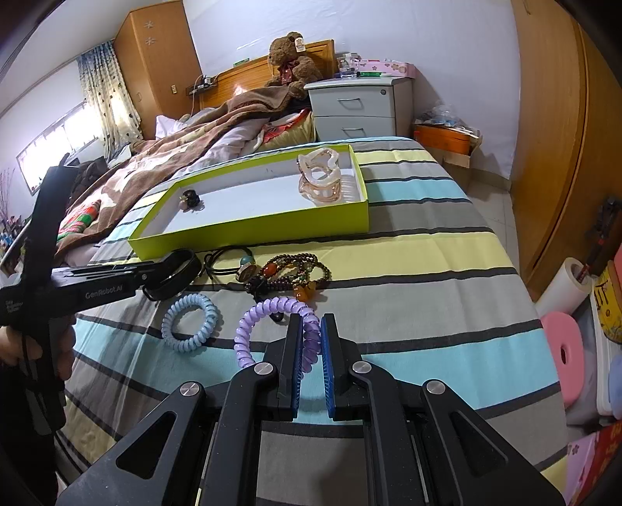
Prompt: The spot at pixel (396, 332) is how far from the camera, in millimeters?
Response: 141

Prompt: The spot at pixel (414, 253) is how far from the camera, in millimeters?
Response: 182

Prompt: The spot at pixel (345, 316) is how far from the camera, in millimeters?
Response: 157

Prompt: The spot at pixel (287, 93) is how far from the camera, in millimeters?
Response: 997

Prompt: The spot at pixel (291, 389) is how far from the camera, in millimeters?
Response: 70

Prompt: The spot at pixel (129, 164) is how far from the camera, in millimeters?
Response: 1369

